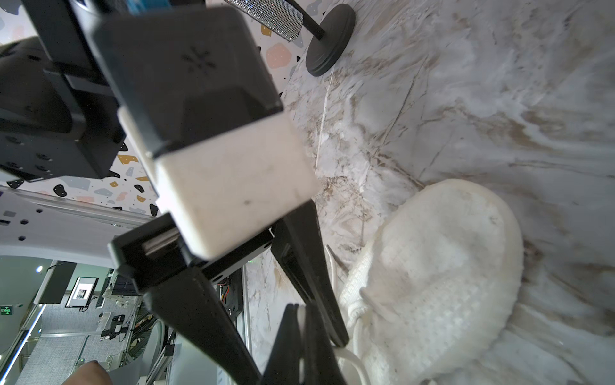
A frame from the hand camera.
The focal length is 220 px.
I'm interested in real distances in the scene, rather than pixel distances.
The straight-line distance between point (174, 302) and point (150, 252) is 26 millimeters.
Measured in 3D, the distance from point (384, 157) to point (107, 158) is 232 millimeters.
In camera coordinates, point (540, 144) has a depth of 133 millimeters.
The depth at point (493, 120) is 157 millimeters.
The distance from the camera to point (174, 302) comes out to 85 millimeters.
